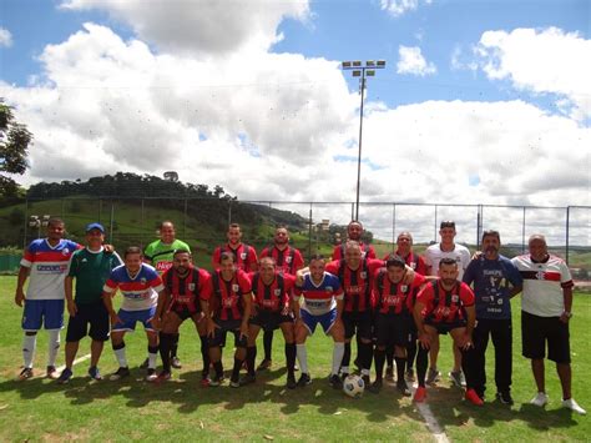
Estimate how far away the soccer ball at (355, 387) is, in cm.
548.0
